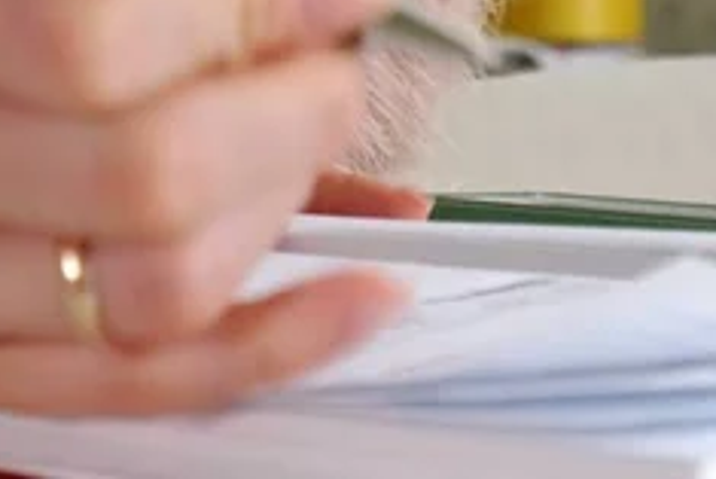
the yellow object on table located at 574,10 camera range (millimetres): 1735
